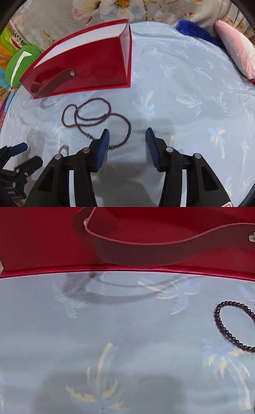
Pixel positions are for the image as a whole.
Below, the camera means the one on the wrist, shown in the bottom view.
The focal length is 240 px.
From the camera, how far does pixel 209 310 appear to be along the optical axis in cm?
17.9

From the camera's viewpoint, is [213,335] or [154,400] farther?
[213,335]

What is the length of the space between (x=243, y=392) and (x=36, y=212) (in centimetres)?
20.0

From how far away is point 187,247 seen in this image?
154 millimetres

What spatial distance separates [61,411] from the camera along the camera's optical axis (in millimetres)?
133

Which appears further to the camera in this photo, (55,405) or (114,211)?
(114,211)

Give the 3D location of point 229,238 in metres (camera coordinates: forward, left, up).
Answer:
(0.168, -0.074, 0.059)

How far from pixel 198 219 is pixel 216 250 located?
36mm

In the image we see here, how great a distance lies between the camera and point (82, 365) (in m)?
0.153

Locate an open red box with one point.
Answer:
(162,238)

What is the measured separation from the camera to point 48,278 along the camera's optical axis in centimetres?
20.8

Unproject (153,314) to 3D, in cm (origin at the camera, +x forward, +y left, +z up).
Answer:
(17.7, -1.9, -0.3)

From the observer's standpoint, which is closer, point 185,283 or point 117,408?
point 117,408

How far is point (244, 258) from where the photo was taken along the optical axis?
0.190 meters

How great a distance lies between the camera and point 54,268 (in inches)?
8.42

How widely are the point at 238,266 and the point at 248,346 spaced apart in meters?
0.081

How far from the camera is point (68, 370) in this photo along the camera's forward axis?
0.151m

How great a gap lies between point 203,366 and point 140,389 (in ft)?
0.147
